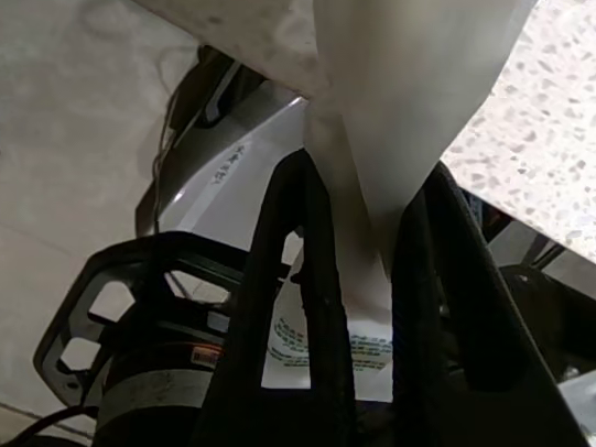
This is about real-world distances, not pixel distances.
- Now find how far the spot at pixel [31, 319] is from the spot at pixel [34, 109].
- 46.1 centimeters
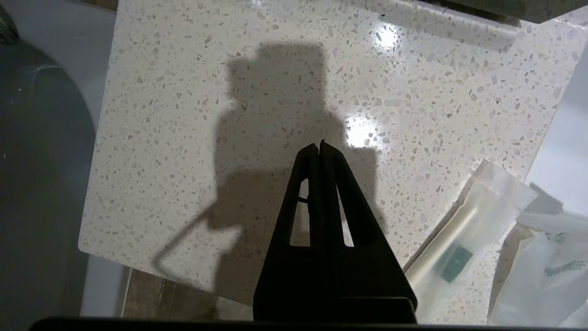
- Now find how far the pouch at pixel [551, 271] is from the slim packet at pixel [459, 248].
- 5.9 centimeters
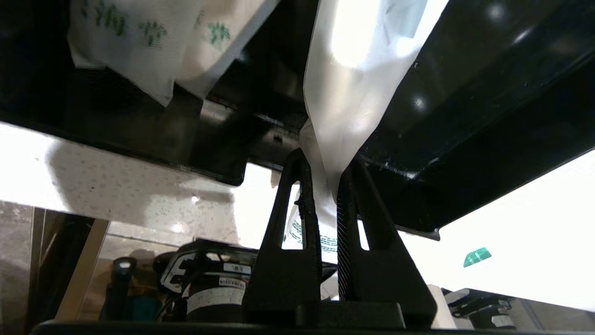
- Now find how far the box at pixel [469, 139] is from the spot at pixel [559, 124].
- 4.1 centimeters
